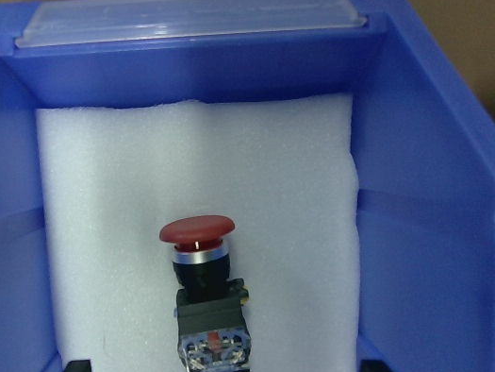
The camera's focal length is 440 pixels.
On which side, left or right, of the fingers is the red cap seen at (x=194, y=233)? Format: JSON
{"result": "left"}
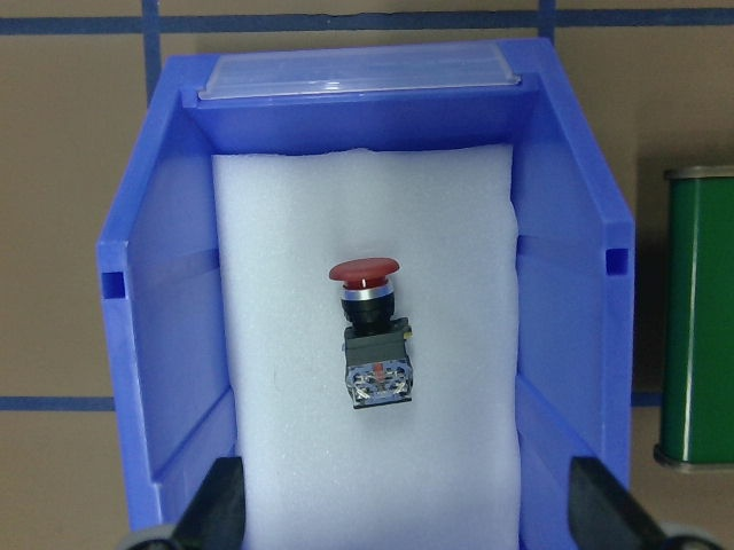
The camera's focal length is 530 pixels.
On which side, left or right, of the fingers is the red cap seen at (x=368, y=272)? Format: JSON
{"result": "left"}
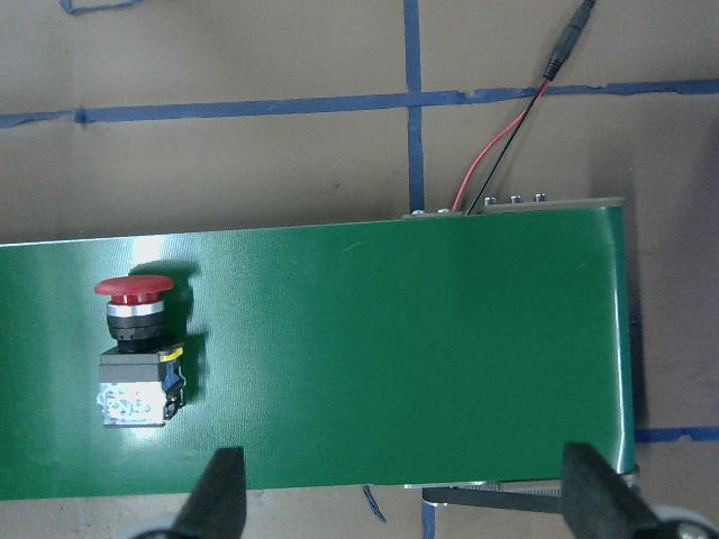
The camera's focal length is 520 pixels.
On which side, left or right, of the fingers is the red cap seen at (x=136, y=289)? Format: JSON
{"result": "left"}
